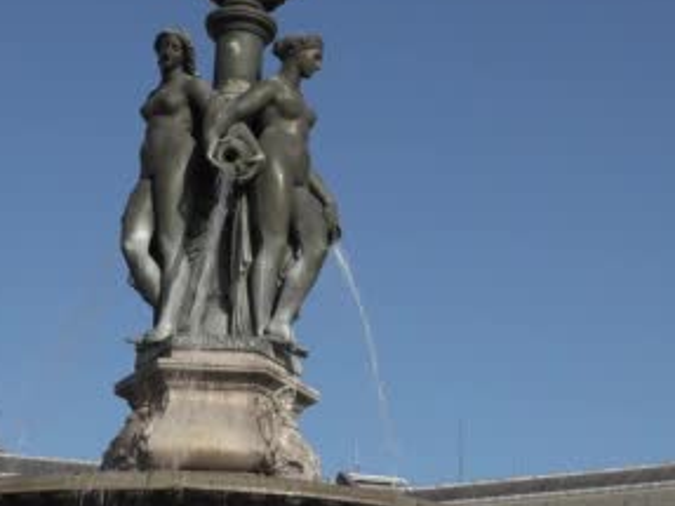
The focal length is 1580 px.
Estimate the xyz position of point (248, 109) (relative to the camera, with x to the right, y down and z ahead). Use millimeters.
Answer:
(-692, -1118, 12458)

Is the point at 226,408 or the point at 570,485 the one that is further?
the point at 570,485

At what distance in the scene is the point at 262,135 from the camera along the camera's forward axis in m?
12.5

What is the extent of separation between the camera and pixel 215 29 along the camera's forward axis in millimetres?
13725

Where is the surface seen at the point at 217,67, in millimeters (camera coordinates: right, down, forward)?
(-1011, -1575, 13580)

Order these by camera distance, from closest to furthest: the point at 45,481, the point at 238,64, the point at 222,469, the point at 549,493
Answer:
the point at 45,481 < the point at 222,469 < the point at 238,64 < the point at 549,493

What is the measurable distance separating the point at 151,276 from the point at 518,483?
198ft

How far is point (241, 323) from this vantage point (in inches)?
484

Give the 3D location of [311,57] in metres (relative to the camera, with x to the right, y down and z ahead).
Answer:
(-0.21, -1.58, 12.92)

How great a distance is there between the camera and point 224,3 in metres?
13.8

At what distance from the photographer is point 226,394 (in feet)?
38.0

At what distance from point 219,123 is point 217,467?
280 cm

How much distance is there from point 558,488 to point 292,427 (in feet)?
195

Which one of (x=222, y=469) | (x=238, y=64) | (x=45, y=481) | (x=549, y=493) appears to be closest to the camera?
(x=45, y=481)

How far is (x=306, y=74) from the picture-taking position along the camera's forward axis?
42.5ft

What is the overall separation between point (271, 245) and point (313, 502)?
3529 mm

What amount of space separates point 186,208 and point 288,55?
5.02ft

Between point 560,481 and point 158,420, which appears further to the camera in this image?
point 560,481

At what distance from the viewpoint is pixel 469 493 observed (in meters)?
71.6

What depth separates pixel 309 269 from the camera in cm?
1253

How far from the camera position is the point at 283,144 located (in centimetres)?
1248

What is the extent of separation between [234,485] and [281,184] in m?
3.83

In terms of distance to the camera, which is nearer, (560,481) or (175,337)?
(175,337)
